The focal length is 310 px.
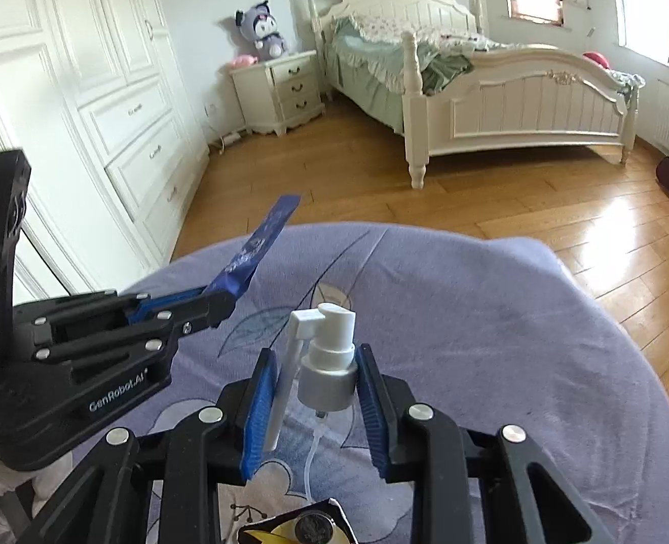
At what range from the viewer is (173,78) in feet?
4.72

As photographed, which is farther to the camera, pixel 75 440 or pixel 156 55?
pixel 156 55

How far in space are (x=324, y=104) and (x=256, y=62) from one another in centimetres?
68.5

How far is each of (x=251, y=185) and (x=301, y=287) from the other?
1565 millimetres

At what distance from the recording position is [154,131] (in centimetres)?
116.8

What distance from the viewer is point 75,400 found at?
64 millimetres

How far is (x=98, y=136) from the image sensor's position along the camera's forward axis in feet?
2.39

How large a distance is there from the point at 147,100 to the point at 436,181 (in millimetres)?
1425

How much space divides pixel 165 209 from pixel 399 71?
116.1 cm

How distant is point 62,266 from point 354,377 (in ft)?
2.56

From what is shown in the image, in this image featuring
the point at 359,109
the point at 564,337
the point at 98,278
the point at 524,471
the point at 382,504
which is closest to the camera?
the point at 524,471

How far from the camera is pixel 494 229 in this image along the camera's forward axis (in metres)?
1.07

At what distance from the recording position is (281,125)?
7.078 feet

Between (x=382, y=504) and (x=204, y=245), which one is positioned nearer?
(x=382, y=504)

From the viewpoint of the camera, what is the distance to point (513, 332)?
17.3 centimetres

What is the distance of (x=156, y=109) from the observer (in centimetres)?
120.9

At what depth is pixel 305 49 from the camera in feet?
7.83

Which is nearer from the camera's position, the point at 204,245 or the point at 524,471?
the point at 524,471

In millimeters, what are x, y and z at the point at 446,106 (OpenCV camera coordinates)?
(478, -691, 1118)

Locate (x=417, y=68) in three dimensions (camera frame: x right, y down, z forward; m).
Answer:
(0.327, -0.776, 0.977)

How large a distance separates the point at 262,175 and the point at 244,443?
1.81 metres

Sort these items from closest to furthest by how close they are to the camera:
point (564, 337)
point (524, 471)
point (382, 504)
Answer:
1. point (524, 471)
2. point (382, 504)
3. point (564, 337)

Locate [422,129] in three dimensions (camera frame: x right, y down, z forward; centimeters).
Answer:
(36.7, -58.7, 115.5)
